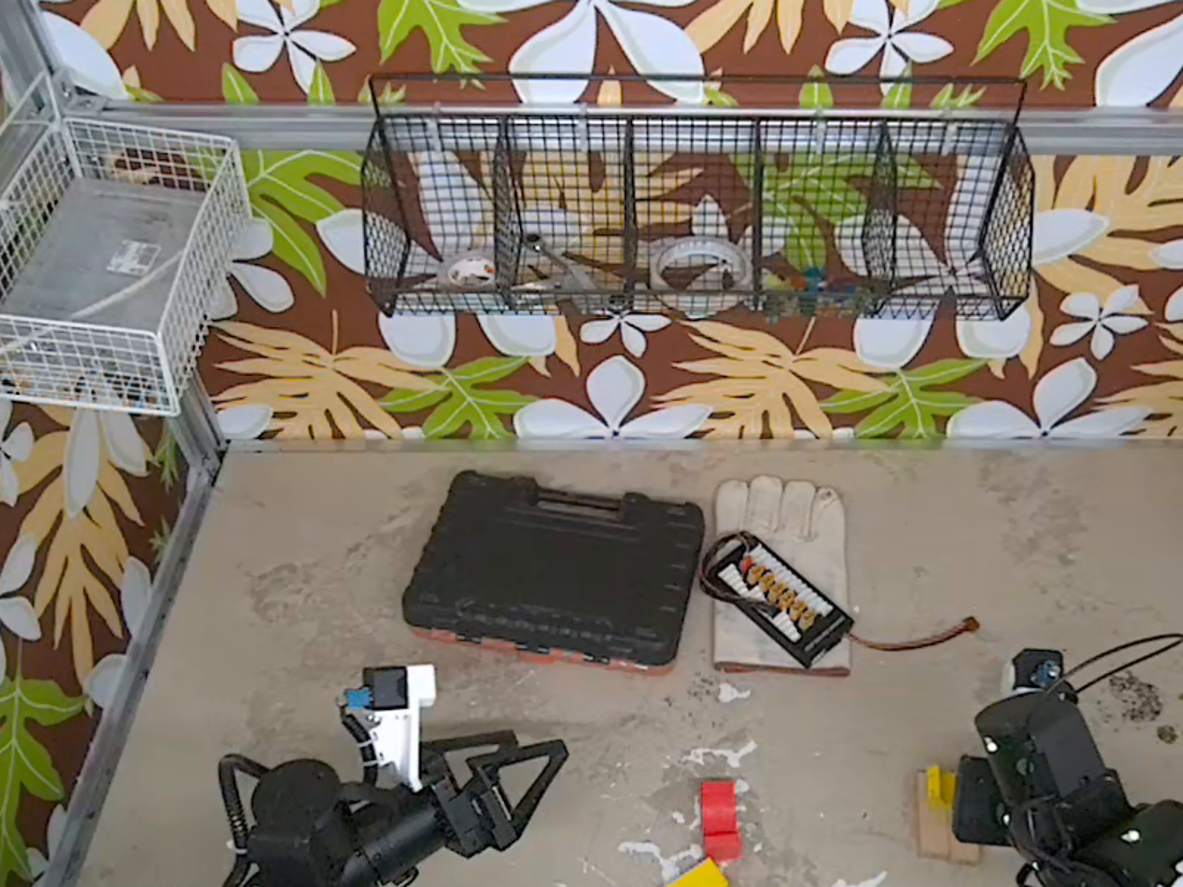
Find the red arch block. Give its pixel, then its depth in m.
(722, 811), 0.942 m
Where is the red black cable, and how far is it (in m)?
(973, 625), 1.069 m
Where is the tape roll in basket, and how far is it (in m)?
(700, 257), 1.000 m
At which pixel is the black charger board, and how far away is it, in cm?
(744, 572), 106.8 cm
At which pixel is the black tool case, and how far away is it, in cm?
(506, 566), 105.7 cm
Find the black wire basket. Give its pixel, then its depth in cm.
(822, 196), 98.5 cm
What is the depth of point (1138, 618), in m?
1.09
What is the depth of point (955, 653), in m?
1.07
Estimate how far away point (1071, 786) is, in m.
0.67
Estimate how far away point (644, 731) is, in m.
1.00
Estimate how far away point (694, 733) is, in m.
1.00
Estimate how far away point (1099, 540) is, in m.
1.15
